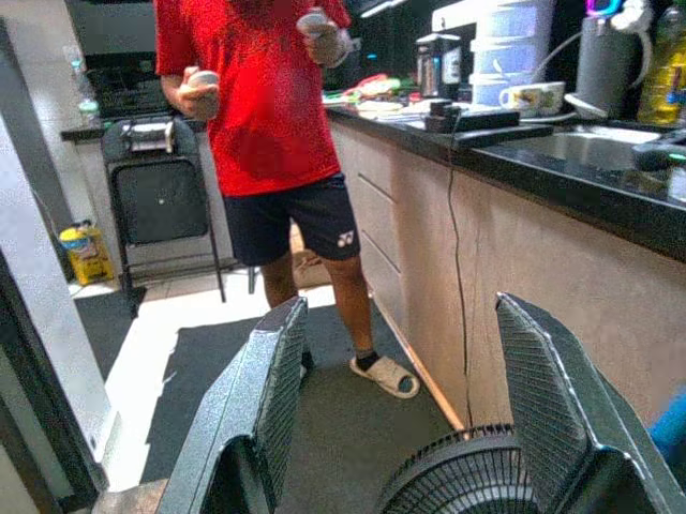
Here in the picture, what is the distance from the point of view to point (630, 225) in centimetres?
54.3

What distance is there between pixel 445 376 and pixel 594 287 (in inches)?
25.27

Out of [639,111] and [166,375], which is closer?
[639,111]

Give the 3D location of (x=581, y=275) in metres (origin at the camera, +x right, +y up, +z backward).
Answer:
(0.348, -0.031, -0.656)

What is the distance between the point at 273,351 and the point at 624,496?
0.061 m

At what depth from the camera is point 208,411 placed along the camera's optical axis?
0.246 feet

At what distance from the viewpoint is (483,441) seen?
49.6 centimetres

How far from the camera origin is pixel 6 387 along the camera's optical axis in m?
0.888

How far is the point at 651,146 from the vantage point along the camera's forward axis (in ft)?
1.836

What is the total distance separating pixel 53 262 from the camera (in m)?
1.067

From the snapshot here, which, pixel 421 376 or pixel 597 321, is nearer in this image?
pixel 597 321

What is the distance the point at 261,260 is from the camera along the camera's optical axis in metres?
1.213

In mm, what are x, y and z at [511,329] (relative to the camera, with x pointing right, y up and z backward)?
(37, -17, -101)

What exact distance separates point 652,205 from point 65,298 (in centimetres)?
123.4

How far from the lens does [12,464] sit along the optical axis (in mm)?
916

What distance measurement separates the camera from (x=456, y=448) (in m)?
0.504

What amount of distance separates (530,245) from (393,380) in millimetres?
658

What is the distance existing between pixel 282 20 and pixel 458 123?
45.7 centimetres

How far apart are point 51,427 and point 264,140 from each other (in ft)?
2.692

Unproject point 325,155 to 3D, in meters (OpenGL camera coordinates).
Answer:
(-0.064, 0.261, -1.147)

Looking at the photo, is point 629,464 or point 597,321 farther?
point 597,321

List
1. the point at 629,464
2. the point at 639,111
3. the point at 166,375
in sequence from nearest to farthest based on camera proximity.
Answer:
the point at 629,464, the point at 639,111, the point at 166,375

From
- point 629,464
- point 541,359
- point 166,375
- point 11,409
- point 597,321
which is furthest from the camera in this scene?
point 166,375
